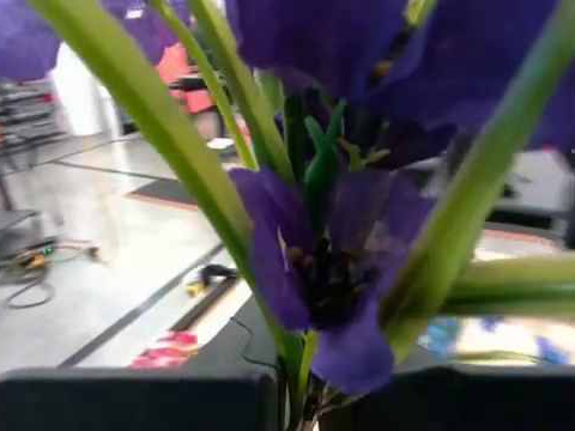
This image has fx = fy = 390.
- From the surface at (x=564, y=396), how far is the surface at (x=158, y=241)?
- ~299 cm
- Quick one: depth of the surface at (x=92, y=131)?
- ~554 cm
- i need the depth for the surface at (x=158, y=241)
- ~285 cm
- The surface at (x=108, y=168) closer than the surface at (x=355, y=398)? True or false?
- False
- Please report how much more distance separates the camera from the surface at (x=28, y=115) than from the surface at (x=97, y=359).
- ~337 cm
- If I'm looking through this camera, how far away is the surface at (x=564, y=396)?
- ~4 cm
